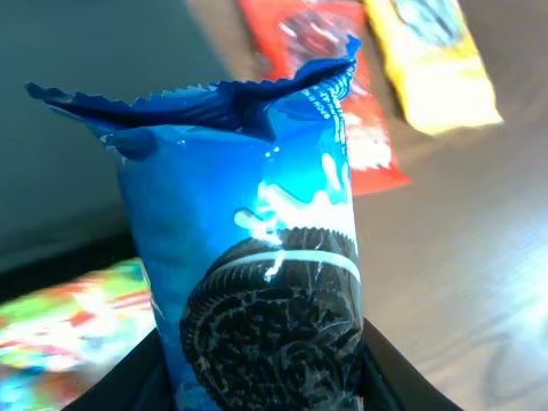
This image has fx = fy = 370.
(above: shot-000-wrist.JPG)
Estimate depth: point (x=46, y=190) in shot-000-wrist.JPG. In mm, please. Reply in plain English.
The distance between the lens and point (x=46, y=190) in shot-000-wrist.JPG is 228mm.
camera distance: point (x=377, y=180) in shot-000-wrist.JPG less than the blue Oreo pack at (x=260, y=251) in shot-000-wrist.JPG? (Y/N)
N
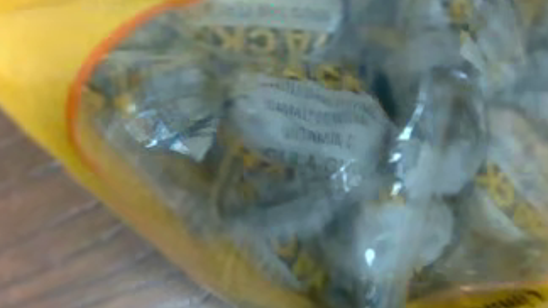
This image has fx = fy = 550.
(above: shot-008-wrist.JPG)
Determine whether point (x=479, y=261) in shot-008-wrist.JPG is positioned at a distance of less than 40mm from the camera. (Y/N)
N
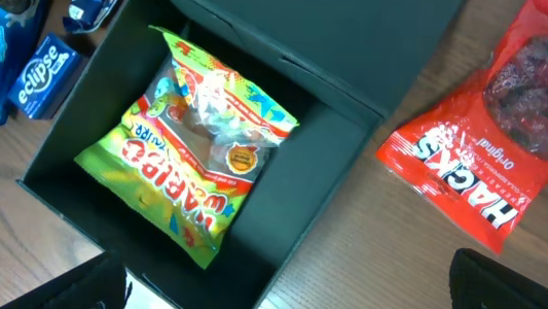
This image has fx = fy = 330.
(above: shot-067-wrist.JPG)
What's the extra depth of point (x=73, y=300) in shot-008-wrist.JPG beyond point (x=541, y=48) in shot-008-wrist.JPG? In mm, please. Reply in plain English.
Subtracting the depth of point (x=541, y=48) in shot-008-wrist.JPG from that of point (x=73, y=300) in shot-008-wrist.JPG gives 32mm.
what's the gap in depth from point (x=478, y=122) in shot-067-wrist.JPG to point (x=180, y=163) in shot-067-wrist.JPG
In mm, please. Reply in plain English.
The range offset of point (x=180, y=163) in shot-067-wrist.JPG beyond point (x=478, y=122) in shot-067-wrist.JPG is 38mm.
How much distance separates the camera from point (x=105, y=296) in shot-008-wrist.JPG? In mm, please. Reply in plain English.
Judging by eye, point (x=105, y=296) in shot-008-wrist.JPG is 127mm from the camera.
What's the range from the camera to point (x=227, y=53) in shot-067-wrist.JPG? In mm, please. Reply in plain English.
Relative to the camera, point (x=227, y=53) in shot-067-wrist.JPG sits at a depth of 302mm.
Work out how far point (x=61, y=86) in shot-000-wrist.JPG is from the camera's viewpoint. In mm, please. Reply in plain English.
Along the camera's viewing axis, point (x=61, y=86) in shot-000-wrist.JPG is 239mm out.
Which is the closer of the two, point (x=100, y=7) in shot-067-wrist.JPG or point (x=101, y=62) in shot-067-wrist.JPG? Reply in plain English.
Of point (x=100, y=7) in shot-067-wrist.JPG and point (x=101, y=62) in shot-067-wrist.JPG, the lower depth value goes to point (x=101, y=62) in shot-067-wrist.JPG.
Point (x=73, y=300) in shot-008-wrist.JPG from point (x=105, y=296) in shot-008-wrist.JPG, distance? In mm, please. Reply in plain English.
The distance separating point (x=73, y=300) in shot-008-wrist.JPG and point (x=105, y=296) in shot-008-wrist.JPG is roughly 7mm.
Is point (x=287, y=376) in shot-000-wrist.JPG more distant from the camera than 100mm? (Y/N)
N
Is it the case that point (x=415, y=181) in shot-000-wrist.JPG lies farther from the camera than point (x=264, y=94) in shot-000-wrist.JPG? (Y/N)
Y
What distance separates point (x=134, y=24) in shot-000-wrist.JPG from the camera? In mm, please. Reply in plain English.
The camera sees point (x=134, y=24) in shot-000-wrist.JPG at a depth of 263mm.
